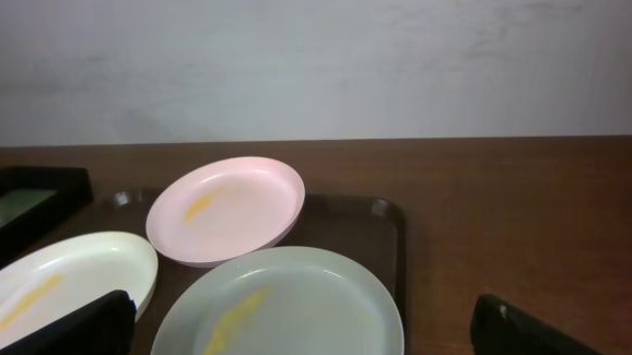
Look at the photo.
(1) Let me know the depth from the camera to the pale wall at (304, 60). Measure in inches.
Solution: 22.6 inches
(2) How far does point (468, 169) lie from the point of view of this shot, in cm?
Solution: 50.1 centimetres
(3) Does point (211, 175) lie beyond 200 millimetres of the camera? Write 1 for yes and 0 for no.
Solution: 1
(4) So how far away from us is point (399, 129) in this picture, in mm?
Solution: 604 millimetres
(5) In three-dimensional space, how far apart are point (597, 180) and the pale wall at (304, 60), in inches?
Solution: 17.0 inches
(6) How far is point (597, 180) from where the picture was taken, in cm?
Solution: 45.1 centimetres
